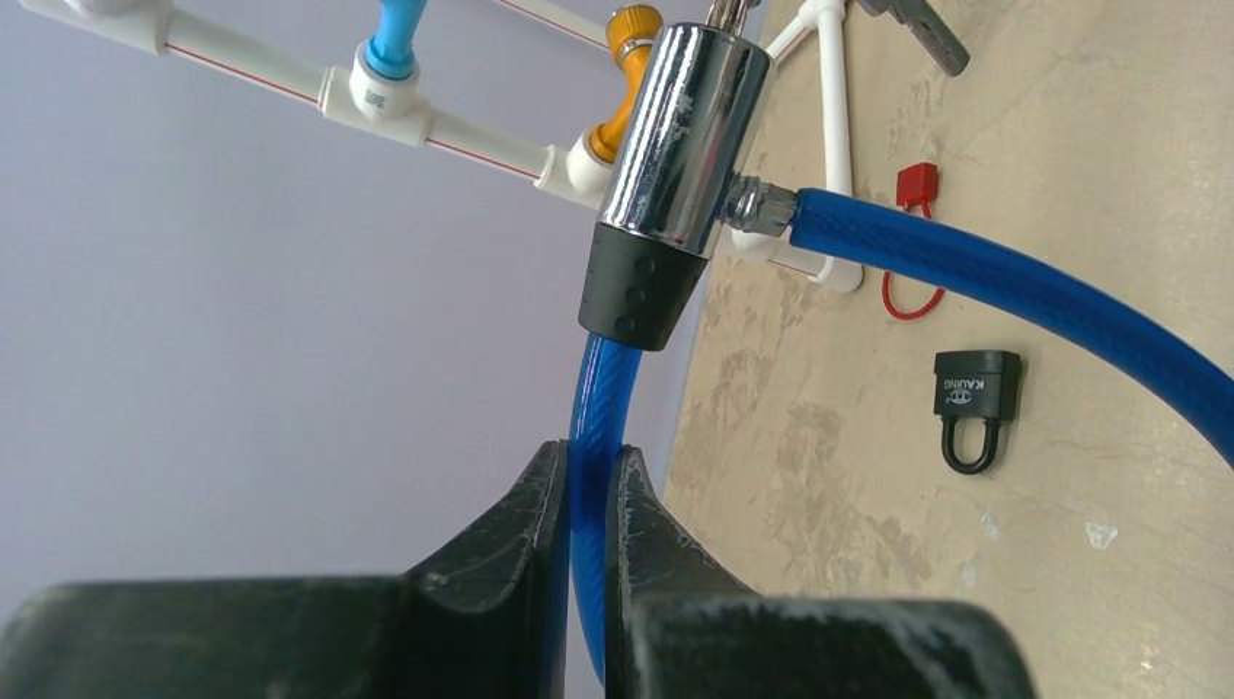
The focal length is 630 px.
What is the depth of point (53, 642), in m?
0.031
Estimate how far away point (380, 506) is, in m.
0.728
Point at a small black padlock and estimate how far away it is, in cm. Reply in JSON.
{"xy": [978, 372], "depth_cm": 43.8}
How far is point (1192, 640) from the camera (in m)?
0.324
